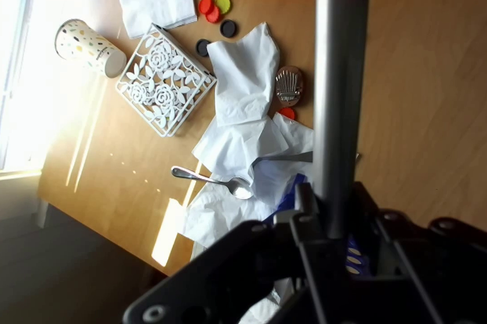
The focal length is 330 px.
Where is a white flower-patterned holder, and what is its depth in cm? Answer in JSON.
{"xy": [166, 81], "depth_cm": 63.1}
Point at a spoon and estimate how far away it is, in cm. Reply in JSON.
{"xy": [238, 185], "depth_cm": 62.9}
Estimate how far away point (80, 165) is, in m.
0.775
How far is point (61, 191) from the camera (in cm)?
80.5
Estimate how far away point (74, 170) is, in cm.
78.4
